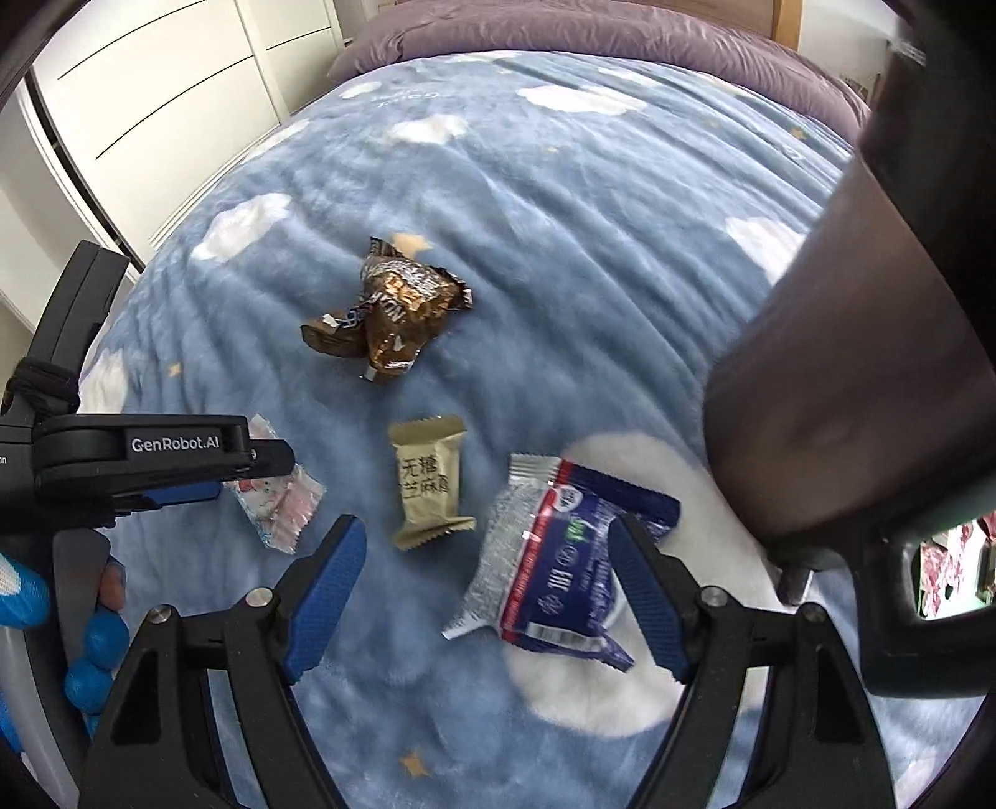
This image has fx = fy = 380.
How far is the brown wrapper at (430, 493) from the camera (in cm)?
17.1
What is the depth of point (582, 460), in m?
0.170
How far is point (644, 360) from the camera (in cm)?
19.0
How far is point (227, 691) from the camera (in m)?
0.139
